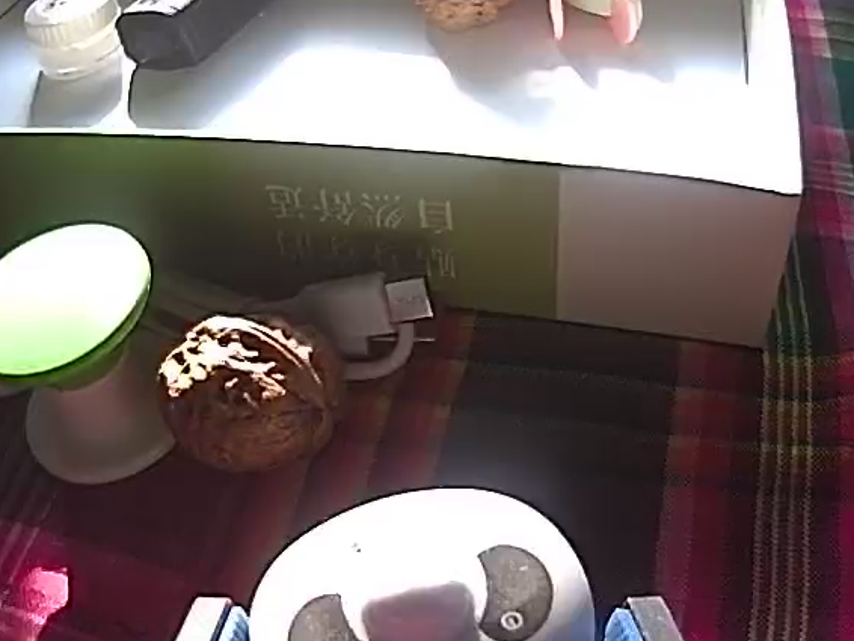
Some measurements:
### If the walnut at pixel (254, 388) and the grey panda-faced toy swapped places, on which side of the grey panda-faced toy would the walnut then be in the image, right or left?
right

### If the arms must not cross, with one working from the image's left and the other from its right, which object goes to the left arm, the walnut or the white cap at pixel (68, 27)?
the white cap

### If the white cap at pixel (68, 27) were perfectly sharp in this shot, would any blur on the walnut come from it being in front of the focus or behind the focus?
in front of the focus

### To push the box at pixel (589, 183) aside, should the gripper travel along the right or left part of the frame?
right

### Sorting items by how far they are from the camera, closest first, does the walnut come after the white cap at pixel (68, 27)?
no

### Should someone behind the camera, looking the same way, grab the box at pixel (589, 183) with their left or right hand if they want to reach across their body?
left

